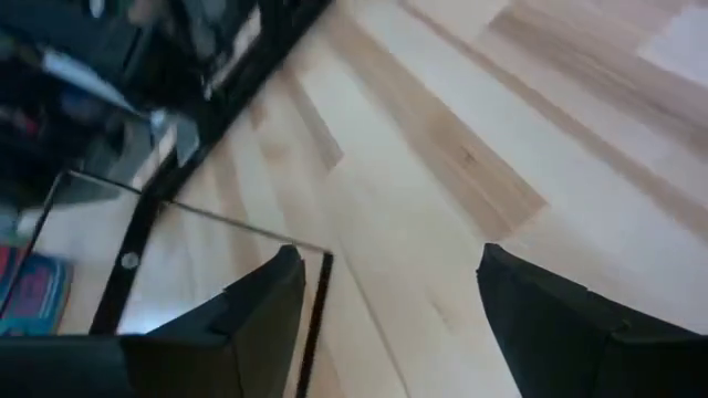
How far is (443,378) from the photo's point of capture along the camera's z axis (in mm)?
200

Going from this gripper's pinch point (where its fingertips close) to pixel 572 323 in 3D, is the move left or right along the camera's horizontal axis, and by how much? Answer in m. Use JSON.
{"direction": "right", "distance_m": 0.030}

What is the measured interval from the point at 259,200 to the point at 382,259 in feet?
0.602

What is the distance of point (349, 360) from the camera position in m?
0.244

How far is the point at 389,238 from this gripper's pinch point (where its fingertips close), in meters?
0.149

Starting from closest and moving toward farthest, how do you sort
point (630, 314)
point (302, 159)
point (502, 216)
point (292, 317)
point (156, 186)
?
point (630, 314) → point (292, 317) → point (502, 216) → point (302, 159) → point (156, 186)

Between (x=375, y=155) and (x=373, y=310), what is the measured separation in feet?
0.404

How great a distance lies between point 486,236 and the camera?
21.3cm

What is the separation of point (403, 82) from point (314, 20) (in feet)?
0.667

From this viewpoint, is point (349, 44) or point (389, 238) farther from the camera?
point (349, 44)

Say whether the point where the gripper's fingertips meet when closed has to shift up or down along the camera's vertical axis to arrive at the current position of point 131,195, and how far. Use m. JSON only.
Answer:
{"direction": "up", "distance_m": 0.023}

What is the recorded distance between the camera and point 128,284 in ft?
0.596

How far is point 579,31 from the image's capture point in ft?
0.718

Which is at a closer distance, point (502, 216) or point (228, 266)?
point (502, 216)

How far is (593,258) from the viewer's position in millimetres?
174

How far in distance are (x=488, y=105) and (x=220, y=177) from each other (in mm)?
346

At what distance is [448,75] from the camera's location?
274 millimetres

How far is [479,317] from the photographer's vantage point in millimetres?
199

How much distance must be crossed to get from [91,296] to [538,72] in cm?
28.8

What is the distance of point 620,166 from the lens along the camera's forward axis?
18.0 centimetres

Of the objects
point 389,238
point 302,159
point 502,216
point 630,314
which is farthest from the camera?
point 302,159

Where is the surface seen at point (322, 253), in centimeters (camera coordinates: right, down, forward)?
(-2.9, 4.2, 29.6)

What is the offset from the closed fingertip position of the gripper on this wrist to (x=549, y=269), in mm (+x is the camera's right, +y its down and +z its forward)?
(90, 16, 75)

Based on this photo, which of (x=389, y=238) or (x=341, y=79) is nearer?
(x=389, y=238)

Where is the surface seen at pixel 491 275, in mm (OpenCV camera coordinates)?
(36, 20, 95)

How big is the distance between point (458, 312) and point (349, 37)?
0.999 feet

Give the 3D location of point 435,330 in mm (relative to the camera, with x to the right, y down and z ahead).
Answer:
(46, 76, 213)
